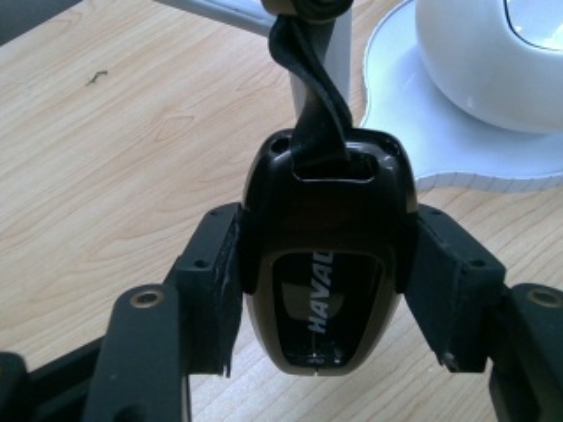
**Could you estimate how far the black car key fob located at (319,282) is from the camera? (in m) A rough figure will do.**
0.10 meters.

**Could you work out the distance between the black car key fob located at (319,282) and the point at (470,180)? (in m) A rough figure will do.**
0.16 meters.

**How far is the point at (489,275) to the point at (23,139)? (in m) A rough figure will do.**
0.32 meters.

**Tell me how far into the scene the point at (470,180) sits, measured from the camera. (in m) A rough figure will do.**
0.22 meters.

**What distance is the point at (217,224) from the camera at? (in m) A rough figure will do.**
0.09 meters.

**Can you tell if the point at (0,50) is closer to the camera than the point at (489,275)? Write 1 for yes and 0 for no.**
0

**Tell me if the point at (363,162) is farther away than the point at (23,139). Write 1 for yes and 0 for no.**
0

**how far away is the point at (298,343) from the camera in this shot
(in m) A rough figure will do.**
0.12 meters.

